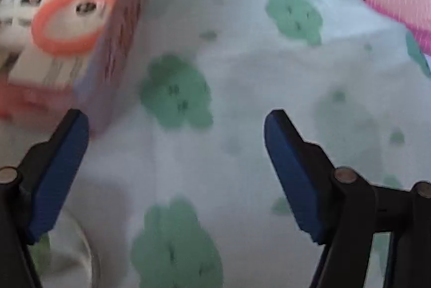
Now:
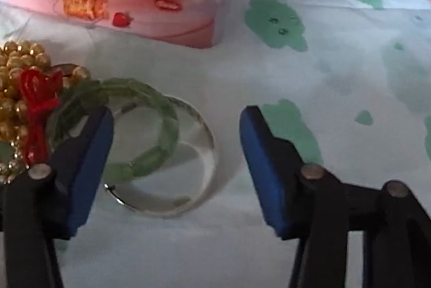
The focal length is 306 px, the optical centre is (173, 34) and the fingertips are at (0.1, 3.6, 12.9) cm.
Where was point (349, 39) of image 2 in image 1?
[271, 99]
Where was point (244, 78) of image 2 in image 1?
[132, 173]
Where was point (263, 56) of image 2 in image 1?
[156, 143]
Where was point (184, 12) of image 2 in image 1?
[51, 111]
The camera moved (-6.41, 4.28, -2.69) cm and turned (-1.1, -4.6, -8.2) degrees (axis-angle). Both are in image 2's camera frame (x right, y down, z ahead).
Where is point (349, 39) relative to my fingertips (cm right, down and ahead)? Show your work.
In image 1: (271, 99)
Lens distortion: large, but it mostly cancels out here
Without the rotation = (271, 99) rotated by (1.1, 4.6, 8.2) degrees = (288, 110)
Shift in y = 110 − 39 = 71 px
Pixels from centre = 110 − 34 = 76 px
Depth = (focal length × move down − pixels from centre × move ahead) ÷ shift = (306 × 4.28 − 76 × (-2.69)) ÷ 71 = (1309.68 − (-204.44)) ÷ 71 = 1514.12 ÷ 71 = 21.3 cm
Right of the camera ≈ 13.9 cm
Down from the camera ≈ 0.4 cm
Offset = (right, down, depth) − fingertips = (13.9, 0.4, 21.3) − (0.1, 3.6, 12.9) = (13.8, -3.2, 8.4) cm
Between the fingers? no
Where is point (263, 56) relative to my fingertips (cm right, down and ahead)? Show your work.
In image 1: (156, 143)
Lens distortion: small
Without the rotation = (156, 143) rotated by (1.1, 4.6, 8.2) degrees = (166, 134)
Shift in x = 166 − 263 = -97 px
Pixels from centre = 166 − 173 = -7 px
Depth = (focal length × move right − pixels from centre × move ahead) ÷ shift = (306 × (-6.41) − (-7) × (-2.69)) ÷ (-97) = (-1961.46 − 18.83) ÷ (-97) = -1980.29 ÷ (-97) = 20.4 cm
Right of the camera ≈ 6.2 cm
Down from the camera ≈ 1.5 cm
Offset = (right, down, depth) − fingertips = (6.2, 1.5, 20.4) − (0.1, 3.6, 12.9) = (6.1, -2.1, 7.5) cm
Between the fingers? no
